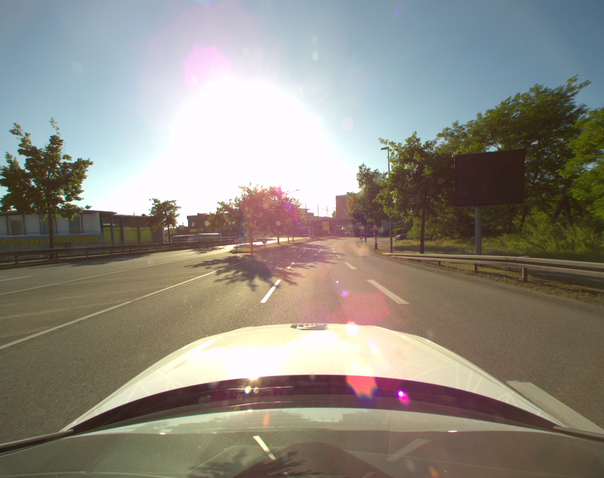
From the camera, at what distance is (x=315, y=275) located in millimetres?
9296

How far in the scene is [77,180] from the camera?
47.0ft

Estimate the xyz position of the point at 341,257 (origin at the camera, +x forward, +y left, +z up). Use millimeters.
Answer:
(17889, -2769, -1508)

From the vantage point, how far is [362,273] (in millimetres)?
9707

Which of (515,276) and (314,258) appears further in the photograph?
(314,258)

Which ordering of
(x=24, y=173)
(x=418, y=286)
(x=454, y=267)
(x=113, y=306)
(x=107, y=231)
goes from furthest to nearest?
1. (x=107, y=231)
2. (x=24, y=173)
3. (x=454, y=267)
4. (x=418, y=286)
5. (x=113, y=306)

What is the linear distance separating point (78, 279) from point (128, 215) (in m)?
43.3

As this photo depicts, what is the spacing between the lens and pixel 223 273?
388 inches

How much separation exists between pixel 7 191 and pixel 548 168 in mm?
38291

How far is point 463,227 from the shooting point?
88.2 feet

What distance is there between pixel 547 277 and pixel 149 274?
577 inches

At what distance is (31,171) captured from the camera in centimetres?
1420

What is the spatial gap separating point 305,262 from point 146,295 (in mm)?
9145

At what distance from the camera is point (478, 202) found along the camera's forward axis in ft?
30.3

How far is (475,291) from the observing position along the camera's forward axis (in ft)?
20.4

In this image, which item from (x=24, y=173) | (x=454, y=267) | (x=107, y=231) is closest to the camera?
(x=454, y=267)

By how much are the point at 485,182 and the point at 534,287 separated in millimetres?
4930

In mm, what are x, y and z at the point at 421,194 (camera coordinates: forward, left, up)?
(12664, -6480, 2392)

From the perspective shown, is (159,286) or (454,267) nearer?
(159,286)

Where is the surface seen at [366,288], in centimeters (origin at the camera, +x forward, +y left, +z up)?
(682, -181, -151)

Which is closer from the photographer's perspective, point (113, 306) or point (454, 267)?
point (113, 306)

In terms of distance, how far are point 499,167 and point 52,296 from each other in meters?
15.4

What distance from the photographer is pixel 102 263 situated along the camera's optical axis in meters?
14.2
